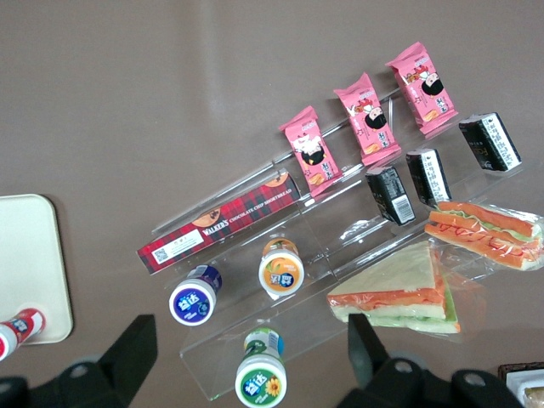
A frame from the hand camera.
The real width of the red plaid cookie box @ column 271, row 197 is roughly 0.04 m.
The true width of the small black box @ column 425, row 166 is 0.04 m.
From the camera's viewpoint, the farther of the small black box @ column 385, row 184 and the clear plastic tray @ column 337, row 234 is the clear plastic tray.
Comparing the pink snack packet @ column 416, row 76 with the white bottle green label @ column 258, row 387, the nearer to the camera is the white bottle green label.
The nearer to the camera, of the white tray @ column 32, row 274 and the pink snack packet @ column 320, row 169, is the pink snack packet.
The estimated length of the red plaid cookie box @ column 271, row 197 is 0.24 m.
